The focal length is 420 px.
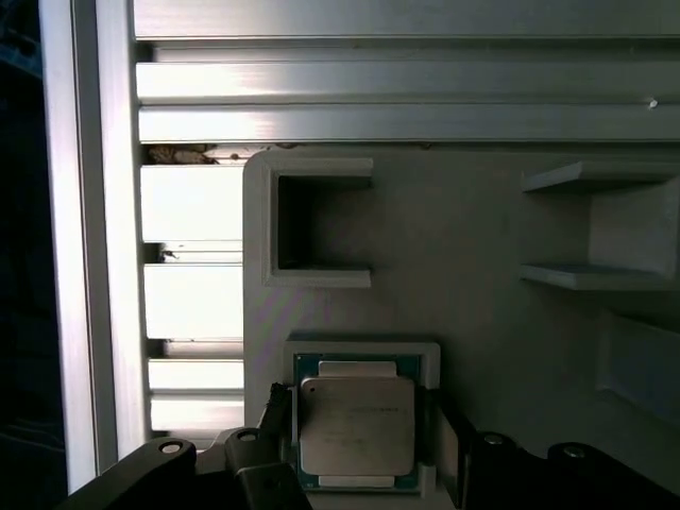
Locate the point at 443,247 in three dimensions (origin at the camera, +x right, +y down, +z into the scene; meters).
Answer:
(0.041, -0.006, 0.163)

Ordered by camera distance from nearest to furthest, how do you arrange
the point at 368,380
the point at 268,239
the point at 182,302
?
the point at 268,239 → the point at 368,380 → the point at 182,302

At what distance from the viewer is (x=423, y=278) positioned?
0.16m

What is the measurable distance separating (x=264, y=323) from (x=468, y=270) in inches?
3.24

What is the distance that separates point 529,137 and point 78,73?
18.1 cm

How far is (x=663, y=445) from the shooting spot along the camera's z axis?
169 mm

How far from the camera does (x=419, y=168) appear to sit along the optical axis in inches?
6.36

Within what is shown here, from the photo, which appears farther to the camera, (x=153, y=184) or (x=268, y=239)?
(x=153, y=184)

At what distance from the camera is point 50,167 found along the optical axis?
0.555ft

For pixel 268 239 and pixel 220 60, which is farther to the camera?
pixel 220 60

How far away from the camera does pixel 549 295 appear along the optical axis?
0.16 m

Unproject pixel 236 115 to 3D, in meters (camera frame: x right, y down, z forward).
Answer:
(-0.040, -0.059, 0.167)

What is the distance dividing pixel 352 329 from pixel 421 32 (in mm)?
119

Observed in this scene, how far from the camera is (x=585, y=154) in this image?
166 millimetres

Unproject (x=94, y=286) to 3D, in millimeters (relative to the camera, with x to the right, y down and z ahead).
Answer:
(-101, 10, 173)

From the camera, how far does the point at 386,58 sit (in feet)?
0.54

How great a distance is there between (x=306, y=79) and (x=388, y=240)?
0.07 m

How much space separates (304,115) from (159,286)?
0.09m

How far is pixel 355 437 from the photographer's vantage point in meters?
0.15

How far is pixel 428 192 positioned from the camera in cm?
16.2

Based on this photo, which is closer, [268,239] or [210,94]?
[268,239]

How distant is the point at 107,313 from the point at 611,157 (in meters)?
0.21

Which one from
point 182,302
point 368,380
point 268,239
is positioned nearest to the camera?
point 268,239
